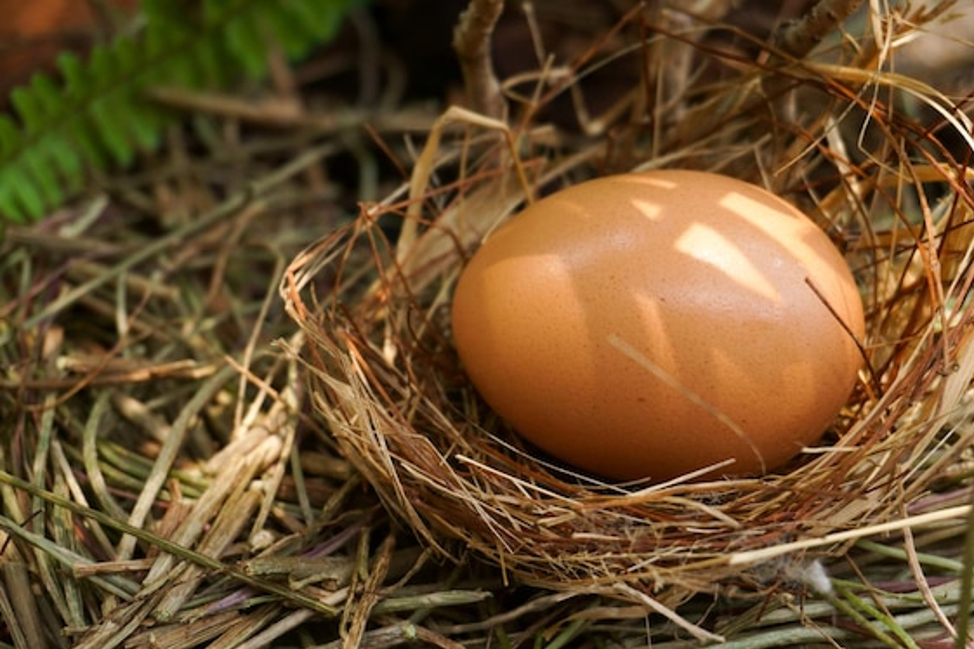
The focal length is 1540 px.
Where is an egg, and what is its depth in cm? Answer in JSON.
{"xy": [660, 327], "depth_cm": 20.7}
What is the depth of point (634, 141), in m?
0.254
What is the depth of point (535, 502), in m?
0.206
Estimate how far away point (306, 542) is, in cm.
22.1
